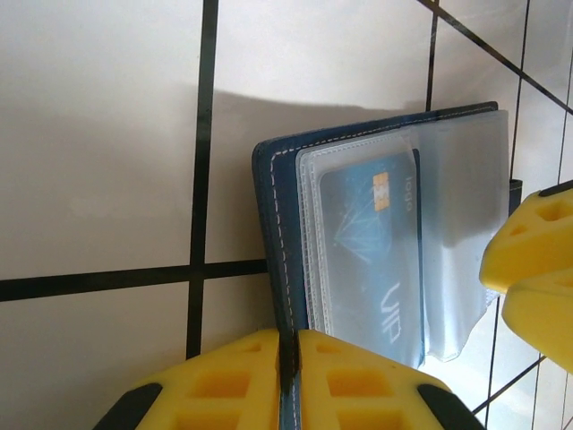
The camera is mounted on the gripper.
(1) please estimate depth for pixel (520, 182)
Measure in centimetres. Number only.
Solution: 20.7
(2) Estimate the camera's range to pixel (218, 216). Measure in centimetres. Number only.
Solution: 8.9
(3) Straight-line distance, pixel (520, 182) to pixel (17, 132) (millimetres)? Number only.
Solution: 237
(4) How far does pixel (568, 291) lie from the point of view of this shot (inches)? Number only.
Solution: 3.5
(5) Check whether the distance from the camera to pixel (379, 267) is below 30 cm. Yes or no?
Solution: yes
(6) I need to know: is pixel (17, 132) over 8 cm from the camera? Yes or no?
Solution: no
